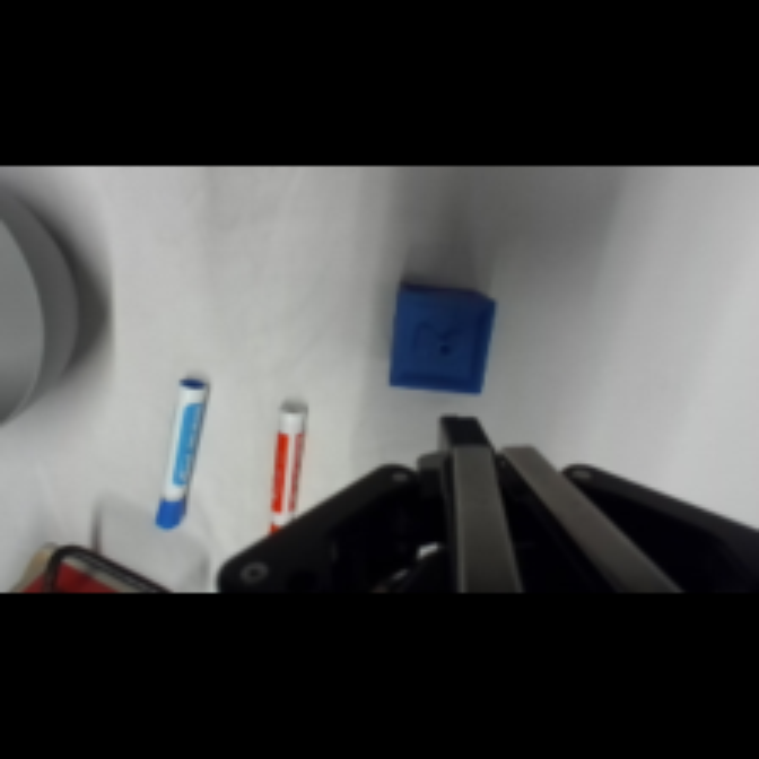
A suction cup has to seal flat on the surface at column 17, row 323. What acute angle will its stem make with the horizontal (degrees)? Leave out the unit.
88
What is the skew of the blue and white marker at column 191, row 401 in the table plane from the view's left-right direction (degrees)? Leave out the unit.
73
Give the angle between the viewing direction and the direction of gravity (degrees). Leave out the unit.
15
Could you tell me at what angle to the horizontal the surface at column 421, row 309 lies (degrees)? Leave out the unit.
2
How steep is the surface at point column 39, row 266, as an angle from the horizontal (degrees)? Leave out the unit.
74
